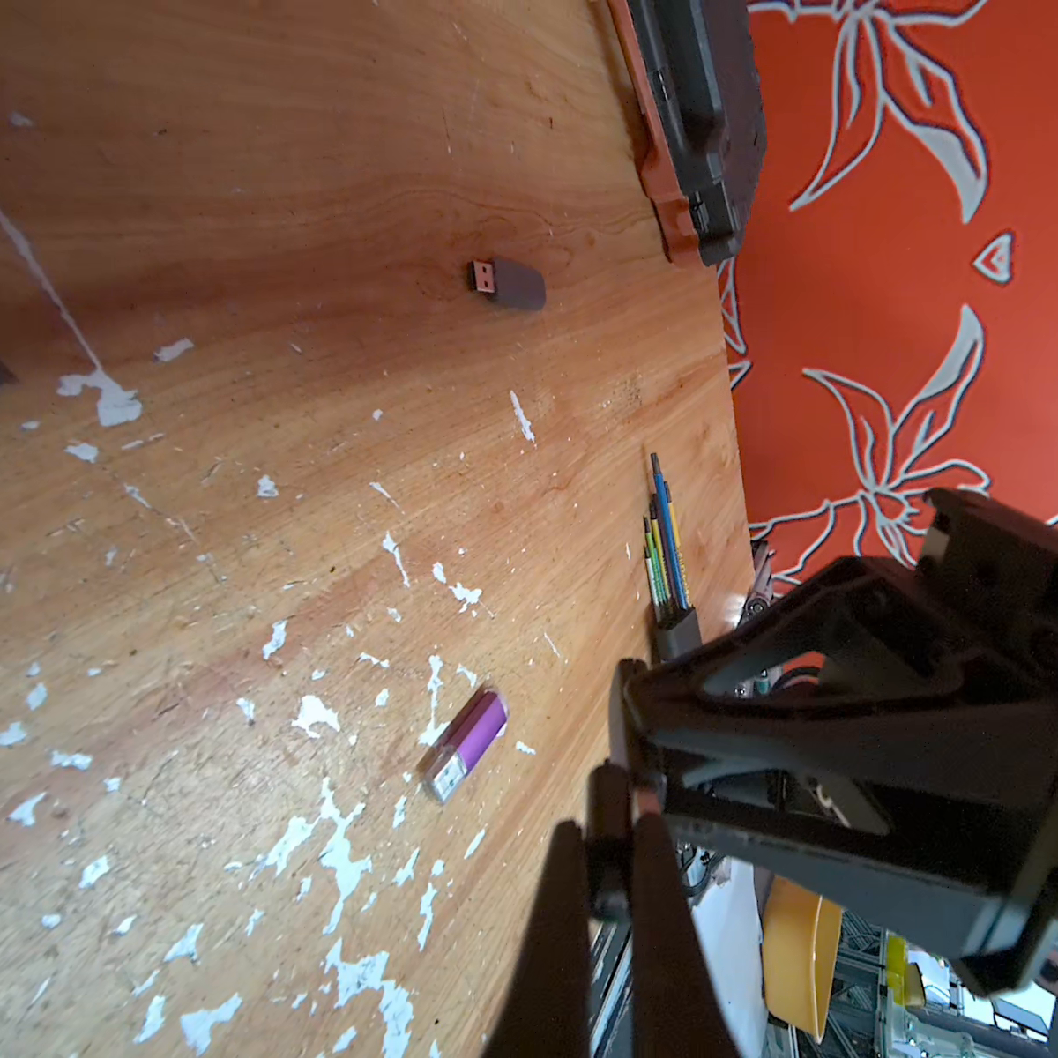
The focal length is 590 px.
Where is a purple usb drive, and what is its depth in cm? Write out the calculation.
Position in the image: (478, 725)
Edges: (429, 788), (500, 697)
Size in the image = sqrt((500 - 429)^2 + (788 - 697)^2) = 115 px
True size: about 4.7 cm
Depth = focal length * true size / size in the image = 590 * 4.7 / 115 = 24.1 cm
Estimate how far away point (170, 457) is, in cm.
16.1
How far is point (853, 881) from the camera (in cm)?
13.5
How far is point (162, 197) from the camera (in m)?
0.161
